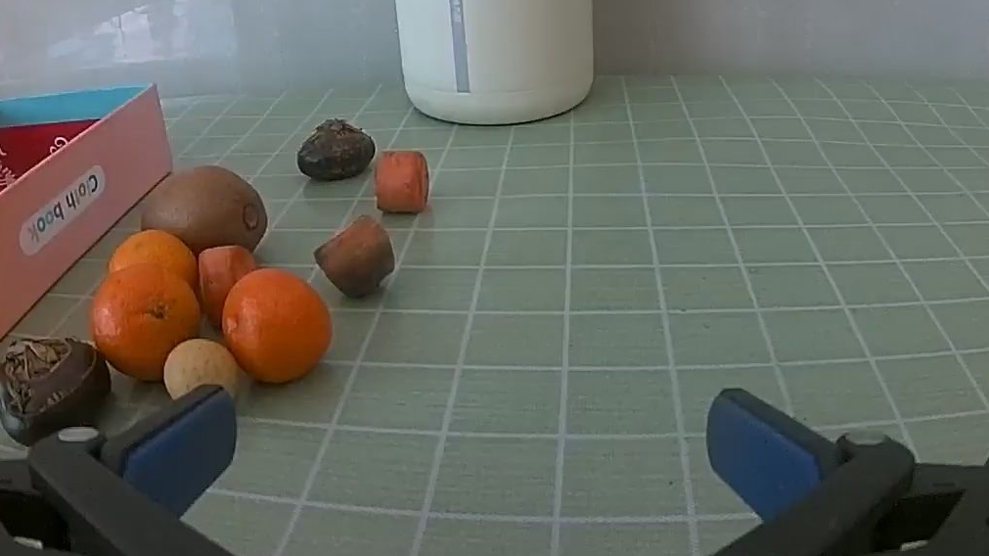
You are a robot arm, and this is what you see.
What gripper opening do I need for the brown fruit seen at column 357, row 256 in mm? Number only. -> 29
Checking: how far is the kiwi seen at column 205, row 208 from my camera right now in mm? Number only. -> 302
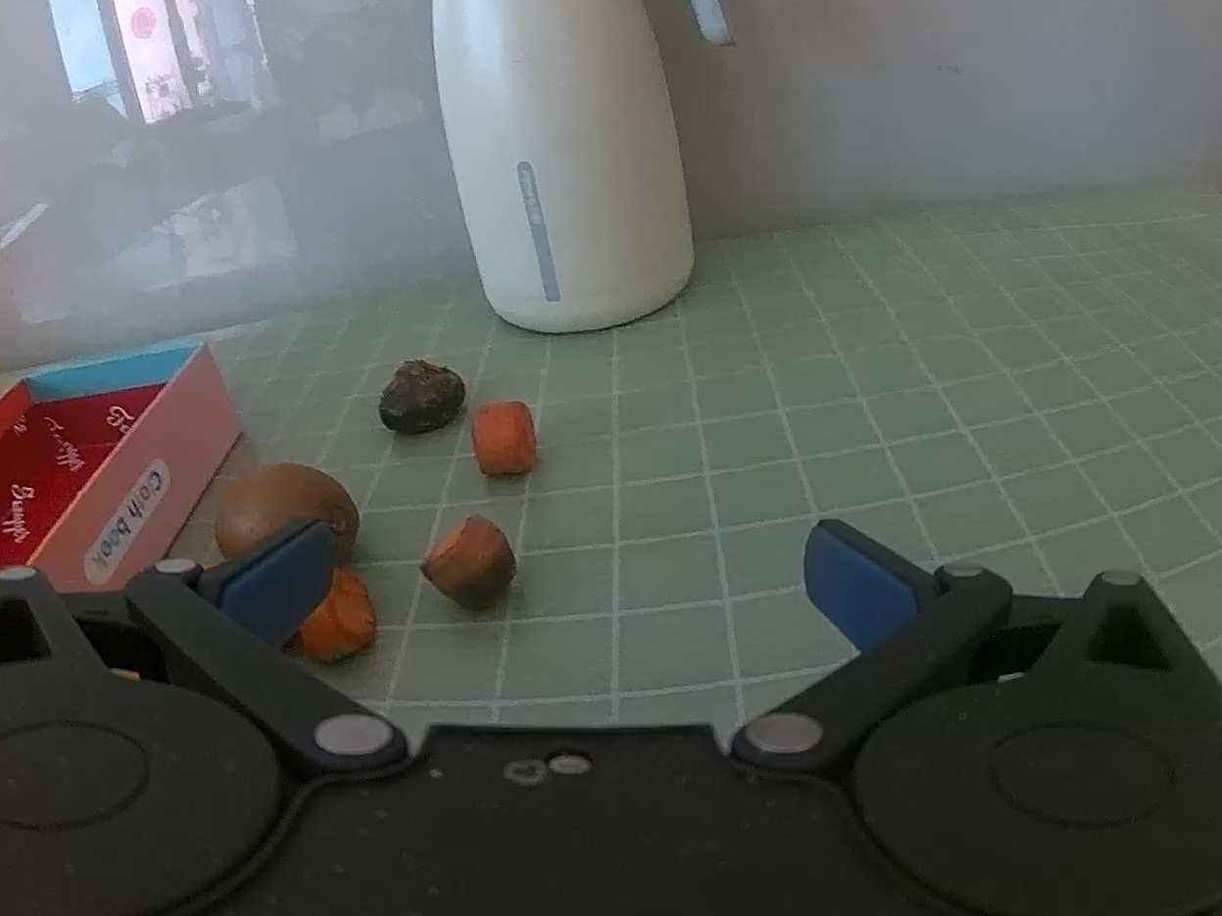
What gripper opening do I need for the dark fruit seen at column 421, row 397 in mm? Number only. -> 39
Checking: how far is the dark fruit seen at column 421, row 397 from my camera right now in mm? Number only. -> 346
